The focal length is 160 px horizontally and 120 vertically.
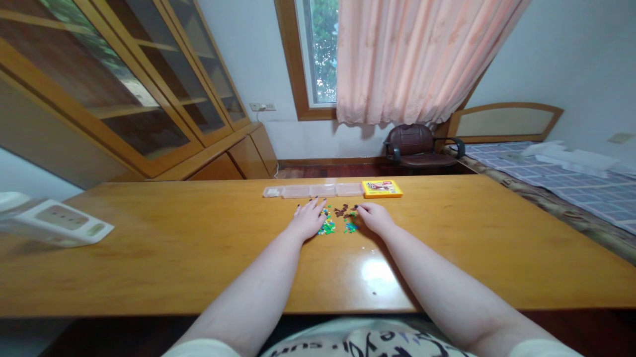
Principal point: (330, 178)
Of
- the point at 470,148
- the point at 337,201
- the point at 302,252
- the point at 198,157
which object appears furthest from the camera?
the point at 470,148

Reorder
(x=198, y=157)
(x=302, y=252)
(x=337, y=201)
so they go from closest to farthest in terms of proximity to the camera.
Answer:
(x=302, y=252) < (x=337, y=201) < (x=198, y=157)

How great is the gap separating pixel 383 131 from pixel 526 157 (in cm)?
120.9

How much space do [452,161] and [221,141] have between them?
1.91m

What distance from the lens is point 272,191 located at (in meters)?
0.56

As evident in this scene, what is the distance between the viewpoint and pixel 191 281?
0.33 metres

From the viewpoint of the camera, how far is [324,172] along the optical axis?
189.4 cm

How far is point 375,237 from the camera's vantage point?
0.41 m

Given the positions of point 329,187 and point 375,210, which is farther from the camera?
point 329,187

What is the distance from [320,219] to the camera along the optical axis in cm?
40.8

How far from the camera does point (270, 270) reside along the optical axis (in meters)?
0.28

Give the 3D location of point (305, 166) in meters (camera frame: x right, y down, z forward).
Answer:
(-0.325, -0.197, 2.000)

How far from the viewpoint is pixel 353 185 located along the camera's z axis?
1.942 ft

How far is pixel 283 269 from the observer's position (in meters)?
0.29

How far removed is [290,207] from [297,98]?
144.5 centimetres

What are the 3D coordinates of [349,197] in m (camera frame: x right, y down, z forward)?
(0.066, 0.091, 0.544)

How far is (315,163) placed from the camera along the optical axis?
1987mm

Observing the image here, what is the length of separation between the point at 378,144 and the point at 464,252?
1.65m

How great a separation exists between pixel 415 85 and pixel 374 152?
0.86 meters

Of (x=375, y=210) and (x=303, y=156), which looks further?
(x=303, y=156)

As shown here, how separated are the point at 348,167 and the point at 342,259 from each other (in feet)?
5.22

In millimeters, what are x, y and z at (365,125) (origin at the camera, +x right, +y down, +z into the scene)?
(370, -737, 1639)

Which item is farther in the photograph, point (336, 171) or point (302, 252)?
point (336, 171)
